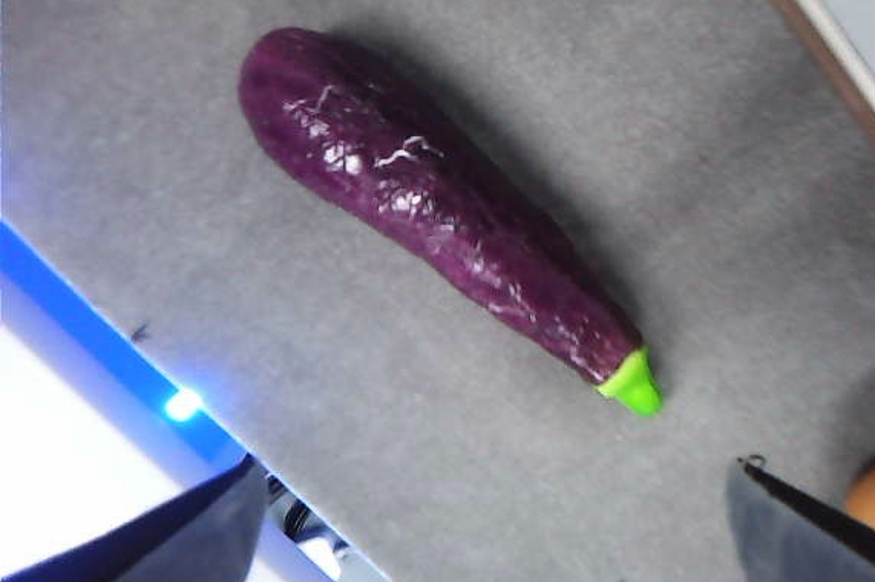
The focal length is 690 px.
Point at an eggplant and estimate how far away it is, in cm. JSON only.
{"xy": [334, 115], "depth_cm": 19.0}
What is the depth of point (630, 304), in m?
0.244
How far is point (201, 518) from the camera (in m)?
0.090
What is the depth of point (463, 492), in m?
0.268
